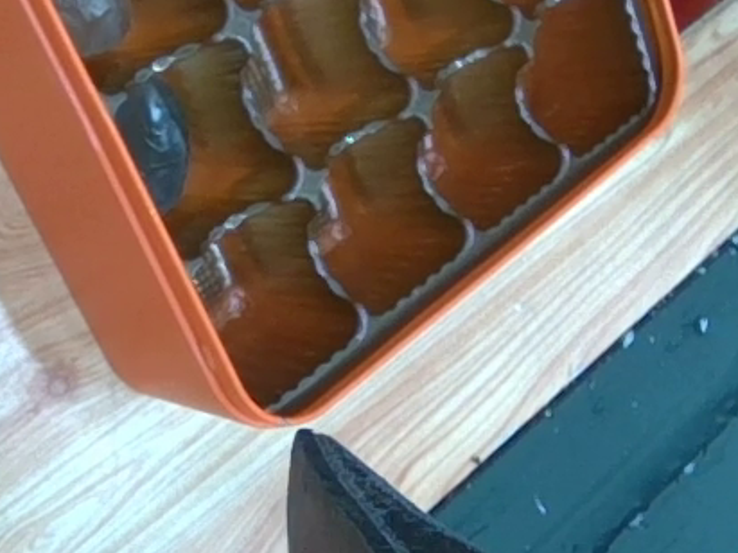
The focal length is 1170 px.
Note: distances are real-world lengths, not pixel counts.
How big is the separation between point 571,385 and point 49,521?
0.21 metres

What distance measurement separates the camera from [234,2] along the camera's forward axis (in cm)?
27.4

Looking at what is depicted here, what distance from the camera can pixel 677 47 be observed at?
36.9cm

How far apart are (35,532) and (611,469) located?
0.766 feet

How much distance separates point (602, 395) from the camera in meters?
0.45

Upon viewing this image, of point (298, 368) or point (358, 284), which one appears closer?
point (298, 368)

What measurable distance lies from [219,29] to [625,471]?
0.859 feet

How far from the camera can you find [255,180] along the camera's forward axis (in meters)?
0.30

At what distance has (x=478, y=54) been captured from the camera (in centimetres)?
34.2

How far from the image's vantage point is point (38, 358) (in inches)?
11.83

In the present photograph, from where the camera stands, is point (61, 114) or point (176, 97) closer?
point (61, 114)

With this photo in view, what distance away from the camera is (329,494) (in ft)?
0.40

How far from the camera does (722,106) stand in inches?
19.24

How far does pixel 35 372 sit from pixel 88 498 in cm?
4.0

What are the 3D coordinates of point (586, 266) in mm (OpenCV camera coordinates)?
(75, -3, 444)

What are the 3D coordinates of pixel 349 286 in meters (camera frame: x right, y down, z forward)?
(-0.007, 0.003, 0.330)

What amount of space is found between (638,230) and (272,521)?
18.7 centimetres

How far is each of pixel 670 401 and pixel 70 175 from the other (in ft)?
0.94

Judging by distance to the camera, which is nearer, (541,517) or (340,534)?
(340,534)

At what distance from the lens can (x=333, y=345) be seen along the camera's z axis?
0.30m

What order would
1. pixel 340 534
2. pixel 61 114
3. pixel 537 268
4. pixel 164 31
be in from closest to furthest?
pixel 340 534, pixel 61 114, pixel 164 31, pixel 537 268

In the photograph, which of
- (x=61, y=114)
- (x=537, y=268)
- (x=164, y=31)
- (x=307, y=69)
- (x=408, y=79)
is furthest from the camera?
(x=537, y=268)

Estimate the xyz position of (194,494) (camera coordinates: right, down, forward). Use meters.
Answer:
(-0.051, 0.064, 0.337)
